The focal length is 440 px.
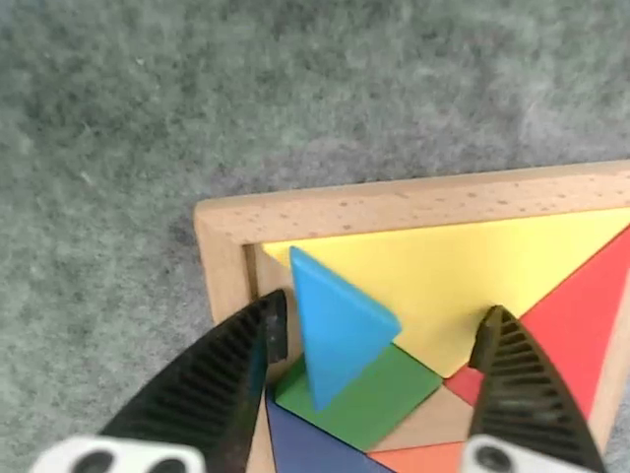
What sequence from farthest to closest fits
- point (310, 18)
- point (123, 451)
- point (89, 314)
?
point (89, 314) > point (310, 18) > point (123, 451)

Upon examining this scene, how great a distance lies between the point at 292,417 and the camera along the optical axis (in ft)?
0.431

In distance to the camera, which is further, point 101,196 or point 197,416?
point 101,196

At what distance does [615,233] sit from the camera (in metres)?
0.115

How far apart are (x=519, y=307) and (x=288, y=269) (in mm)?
64

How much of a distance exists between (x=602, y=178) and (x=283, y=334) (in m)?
0.088

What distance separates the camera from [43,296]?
11.7 centimetres

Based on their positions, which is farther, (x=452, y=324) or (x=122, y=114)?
(x=452, y=324)

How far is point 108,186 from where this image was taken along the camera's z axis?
0.107m

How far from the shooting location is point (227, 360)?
97 millimetres

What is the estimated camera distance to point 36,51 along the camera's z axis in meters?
0.095

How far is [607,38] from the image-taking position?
0.104 metres

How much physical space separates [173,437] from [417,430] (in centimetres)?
8.5

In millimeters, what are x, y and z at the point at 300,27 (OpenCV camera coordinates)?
(-5, -46, 97)

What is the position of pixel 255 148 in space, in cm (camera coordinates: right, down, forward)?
(-1.7, -2.1, 10.7)

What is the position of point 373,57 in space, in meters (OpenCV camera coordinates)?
(0.011, -0.041, 0.101)

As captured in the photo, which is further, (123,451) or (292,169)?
(292,169)

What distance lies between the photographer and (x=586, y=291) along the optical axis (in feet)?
0.400

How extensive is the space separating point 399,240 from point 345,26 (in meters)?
0.051

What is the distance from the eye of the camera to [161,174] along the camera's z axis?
0.352 ft

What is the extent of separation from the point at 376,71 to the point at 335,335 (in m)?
0.066

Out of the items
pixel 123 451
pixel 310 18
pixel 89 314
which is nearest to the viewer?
pixel 123 451
